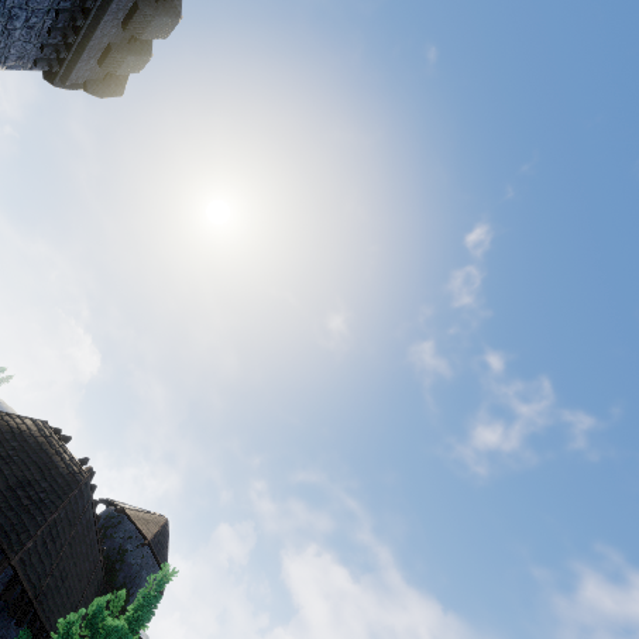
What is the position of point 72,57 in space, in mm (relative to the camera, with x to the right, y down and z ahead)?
(-9802, -10180, 17542)

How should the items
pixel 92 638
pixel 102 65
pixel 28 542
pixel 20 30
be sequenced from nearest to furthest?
1. pixel 28 542
2. pixel 92 638
3. pixel 20 30
4. pixel 102 65

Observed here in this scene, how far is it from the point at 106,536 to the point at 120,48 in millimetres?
23385

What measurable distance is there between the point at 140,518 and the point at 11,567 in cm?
1474

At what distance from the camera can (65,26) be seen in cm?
1626

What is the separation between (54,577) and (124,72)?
19876mm

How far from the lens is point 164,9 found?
16597mm

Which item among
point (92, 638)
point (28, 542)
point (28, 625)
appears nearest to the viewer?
point (28, 542)

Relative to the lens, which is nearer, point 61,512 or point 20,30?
point 61,512

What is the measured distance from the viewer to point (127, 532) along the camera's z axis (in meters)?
23.4

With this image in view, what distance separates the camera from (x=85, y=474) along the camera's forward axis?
14.8 m

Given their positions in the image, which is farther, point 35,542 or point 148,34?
point 148,34

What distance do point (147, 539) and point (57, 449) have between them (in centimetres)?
1107

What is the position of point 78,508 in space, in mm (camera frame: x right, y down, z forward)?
(-8541, 6697, 14690)

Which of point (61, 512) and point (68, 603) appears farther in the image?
point (68, 603)

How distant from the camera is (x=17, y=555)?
35.5 feet

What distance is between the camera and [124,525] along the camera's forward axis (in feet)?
77.4

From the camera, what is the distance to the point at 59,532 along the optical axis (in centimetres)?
1347

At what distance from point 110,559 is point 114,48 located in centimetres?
2392

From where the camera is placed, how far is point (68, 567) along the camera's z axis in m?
15.2

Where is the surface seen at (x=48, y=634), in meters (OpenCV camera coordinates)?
(-9.86, 11.44, 14.75)

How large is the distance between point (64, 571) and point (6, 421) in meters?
5.82

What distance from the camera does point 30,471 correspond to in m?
13.5
